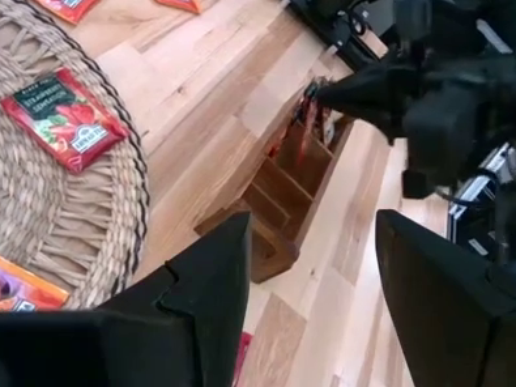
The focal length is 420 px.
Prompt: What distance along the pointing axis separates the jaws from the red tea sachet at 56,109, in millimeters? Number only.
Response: 224

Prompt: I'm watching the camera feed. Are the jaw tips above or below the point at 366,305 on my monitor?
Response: above

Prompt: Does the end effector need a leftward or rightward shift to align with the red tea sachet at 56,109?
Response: left

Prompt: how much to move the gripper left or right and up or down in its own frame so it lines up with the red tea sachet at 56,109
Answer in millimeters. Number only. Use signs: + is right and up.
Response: (-183, -20)

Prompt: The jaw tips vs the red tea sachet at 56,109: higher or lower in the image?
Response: lower

